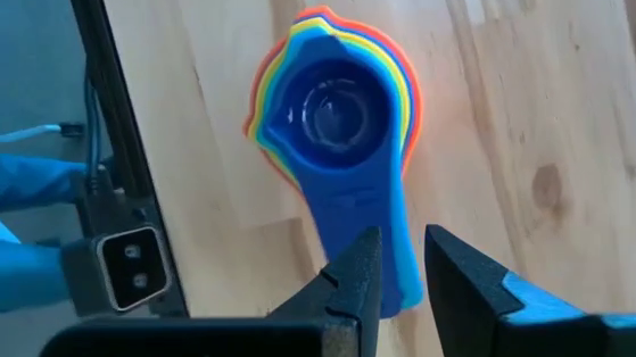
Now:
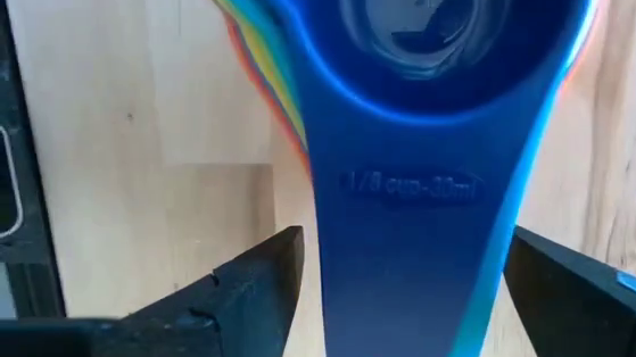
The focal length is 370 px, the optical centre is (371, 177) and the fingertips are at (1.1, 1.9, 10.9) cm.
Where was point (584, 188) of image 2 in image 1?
[491, 183]
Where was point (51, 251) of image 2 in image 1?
[183, 302]
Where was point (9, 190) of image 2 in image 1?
[160, 264]
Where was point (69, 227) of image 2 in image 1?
[192, 283]
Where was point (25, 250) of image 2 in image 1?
[170, 303]
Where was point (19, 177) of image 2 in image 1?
[165, 256]
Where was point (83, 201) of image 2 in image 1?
[203, 263]
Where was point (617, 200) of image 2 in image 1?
[515, 186]
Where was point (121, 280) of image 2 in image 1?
[227, 310]
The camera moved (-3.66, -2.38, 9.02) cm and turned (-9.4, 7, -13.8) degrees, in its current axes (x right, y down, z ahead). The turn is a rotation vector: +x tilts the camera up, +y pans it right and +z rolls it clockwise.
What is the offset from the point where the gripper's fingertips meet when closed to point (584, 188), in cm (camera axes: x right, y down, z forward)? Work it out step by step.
In image 1: (491, 183)
Lens distortion: small
Corrected for the turn = (491, 183) rotated by (9.4, -7, 13.8) degrees = (446, 146)
Shift in x = 446 − 584 = -138 px
Pixels from centre = 446 − 371 = 75 px
Depth = (focal length × move right − pixels from centre × move ahead) ÷ shift = (370 × (-3.66) − 75 × 9.02) ÷ (-138) = (-1354.2 − 676.5) ÷ (-138) = -2030.7 ÷ (-138) = 14.7 cm
Right of the camera = (x − centre x) × depth ÷ focal length = (584 − 371) × 14.7 ÷ 370 = 8.5 cm
Down from the camera = (y − centre y) × depth ÷ focal length = (188 − 177) × 14.7 ÷ 370 = 0.4 cm
From the fingertips = (right, down, depth) − fingertips = (8.5, 0.4, 14.7) − (1.1, 1.9, 10.9) = (7.4, -1.5, 3.8) cm
Would the fingertips close on that exact spot? no
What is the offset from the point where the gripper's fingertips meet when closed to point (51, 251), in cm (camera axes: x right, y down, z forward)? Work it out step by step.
In image 1: (183, 302)
Lens distortion: small
Corrected for the turn = (183, 302) rotated by (9.4, -7, 13.8) degrees = (111, 190)
Shift in y = 190 − 251 = -61 px
Pixels from centre = 190 − 177 = 13 px
Depth = (focal length × move down − pixels from centre × move ahead) ÷ shift = (370 × (-2.38) − 13 × 9.02) ÷ (-61) = (-880.6 − 117.26) ÷ (-61) = -997.86 ÷ (-61) = 16.4 cm
Right of the camera ≈ -14.4 cm
Down from the camera ≈ 3.4 cm
From the fingertips = (right, down, depth) − fingertips = (-14.4, 3.4, 16.4) − (1.1, 1.9, 10.9) = (-15.5, 1.5, 5.5) cm
Would the fingertips close on that exact spot? no
